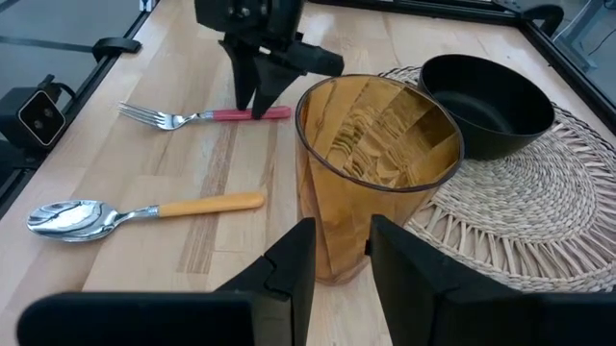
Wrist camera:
<question>Which way could the pink handle at column 276, row 111 slide in the image and risk hitting the cup at column 381, row 147, right or left?</question>
<answer>right</answer>
<question>If the rule is 'grab the spoon at column 73, row 221 unless it is farther from the camera than the pink handle at column 276, row 111', should the spoon at column 73, row 221 be grabbed?</question>
<answer>yes</answer>
<question>To pan the camera from the cup at column 381, row 147 toward the spoon at column 73, row 221, which way should it turn, right or left?</question>
<answer>left</answer>
<question>First claim: the spoon at column 73, row 221 is nearer the camera than the pink handle at column 276, row 111. Second claim: the pink handle at column 276, row 111 is nearer the camera than the spoon at column 73, row 221. Which is false, the second claim or the first claim?</question>
<answer>the second claim</answer>
<question>If you walked around to the far side and faced the camera, would the pink handle at column 276, row 111 be on your left or right relative to the spoon at column 73, row 221?</question>
<answer>left</answer>
<question>If the photo were read like a map with north at the top, which of the pink handle at column 276, row 111 or the spoon at column 73, row 221 would be further north?</question>
<answer>the pink handle</answer>
